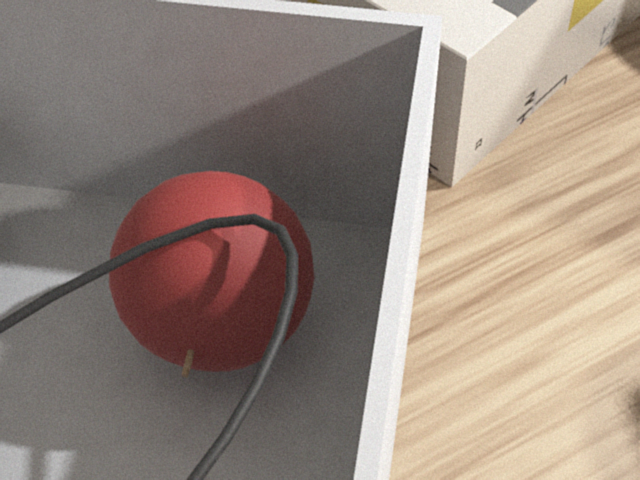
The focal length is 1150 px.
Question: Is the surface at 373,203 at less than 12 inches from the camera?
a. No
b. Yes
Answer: a.

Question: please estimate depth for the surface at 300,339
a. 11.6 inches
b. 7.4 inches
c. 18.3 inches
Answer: c.

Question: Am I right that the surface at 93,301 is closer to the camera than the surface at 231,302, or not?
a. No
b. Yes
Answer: a.

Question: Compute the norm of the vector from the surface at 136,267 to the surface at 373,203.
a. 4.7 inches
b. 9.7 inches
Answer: a.

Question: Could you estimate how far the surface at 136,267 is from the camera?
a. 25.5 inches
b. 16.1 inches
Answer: b.

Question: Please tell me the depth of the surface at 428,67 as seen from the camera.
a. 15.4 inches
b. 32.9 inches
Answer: a.

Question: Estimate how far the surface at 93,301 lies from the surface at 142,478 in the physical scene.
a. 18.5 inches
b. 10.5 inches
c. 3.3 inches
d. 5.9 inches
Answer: c.

